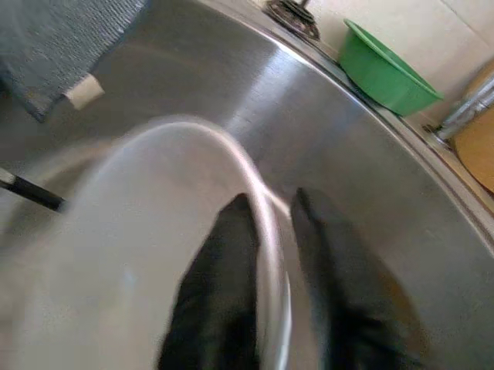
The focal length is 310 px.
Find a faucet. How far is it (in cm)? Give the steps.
Location: (479, 100)
Edges: (461, 101), (474, 117)
Apparent size = √((474 − 461)² + (117 − 101)²) = 21 px
Actual size ≈ 2.3 cm
Depth = focal length × actual size / apparent size = 310 × 2.3 / 21 = 34.0 cm
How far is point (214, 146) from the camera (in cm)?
12.8
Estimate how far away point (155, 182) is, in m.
0.15
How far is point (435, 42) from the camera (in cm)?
41.0
